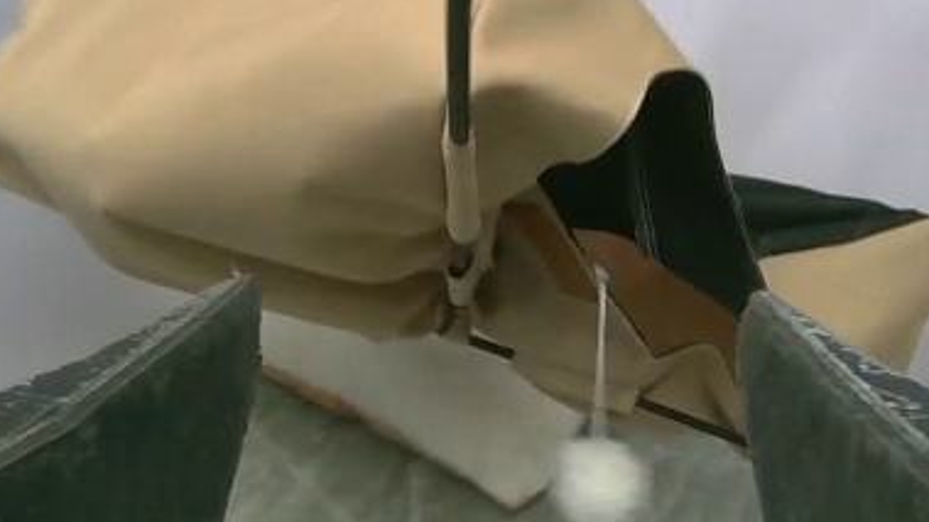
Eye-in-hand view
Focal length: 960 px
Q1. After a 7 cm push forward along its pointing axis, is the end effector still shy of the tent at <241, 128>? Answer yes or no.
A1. Yes

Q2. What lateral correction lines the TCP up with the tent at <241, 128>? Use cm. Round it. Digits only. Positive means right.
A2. -10

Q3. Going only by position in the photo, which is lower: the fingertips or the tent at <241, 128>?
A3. The fingertips

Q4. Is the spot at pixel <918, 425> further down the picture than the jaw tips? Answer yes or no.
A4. Yes

